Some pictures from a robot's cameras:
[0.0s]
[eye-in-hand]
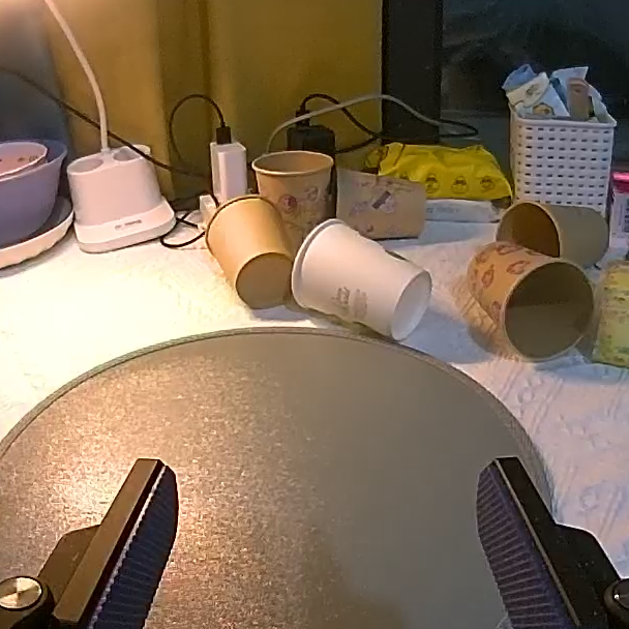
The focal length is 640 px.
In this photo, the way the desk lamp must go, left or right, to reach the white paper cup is right.
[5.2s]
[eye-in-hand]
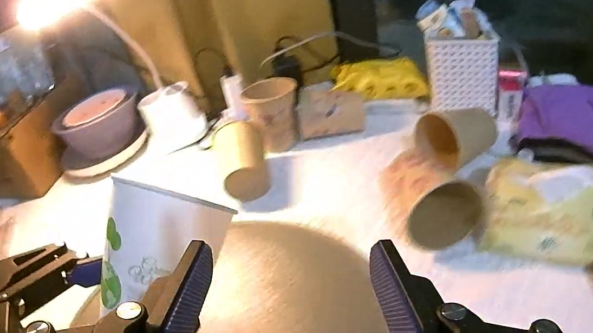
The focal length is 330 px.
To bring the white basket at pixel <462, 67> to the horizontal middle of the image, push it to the left.
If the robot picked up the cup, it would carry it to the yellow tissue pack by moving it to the right in the frame.
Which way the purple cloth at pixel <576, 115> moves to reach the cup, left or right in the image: left.
